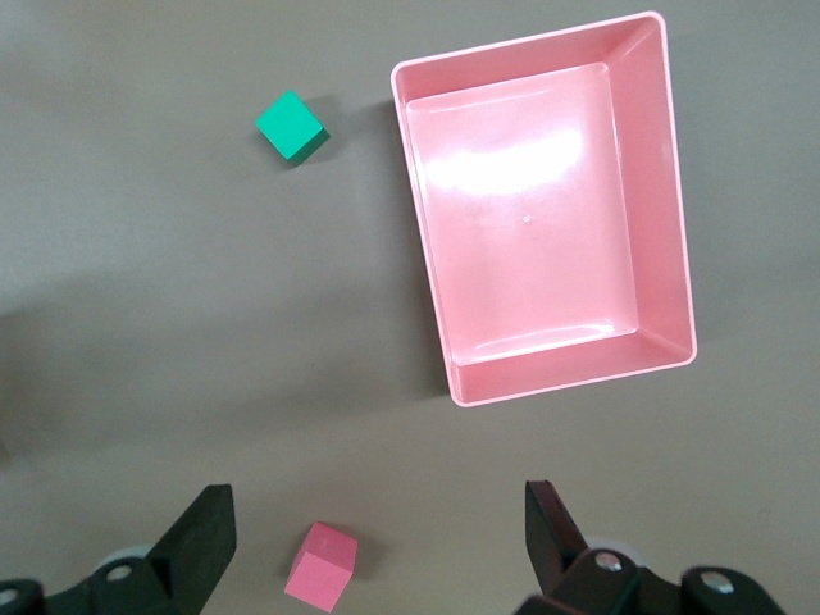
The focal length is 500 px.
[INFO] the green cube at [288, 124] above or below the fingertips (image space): above
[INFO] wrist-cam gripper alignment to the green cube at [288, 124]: left 0.11m, up 0.20m
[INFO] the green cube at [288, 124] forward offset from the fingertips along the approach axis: 0.34m
